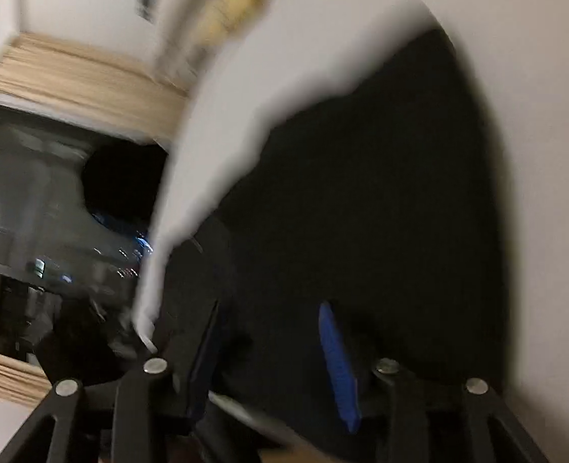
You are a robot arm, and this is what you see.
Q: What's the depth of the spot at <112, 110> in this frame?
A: 1.96 meters.
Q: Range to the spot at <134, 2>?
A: 1.62 meters.
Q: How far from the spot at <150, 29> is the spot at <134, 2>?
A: 0.28 meters.
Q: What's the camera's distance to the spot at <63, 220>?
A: 2.06 meters.
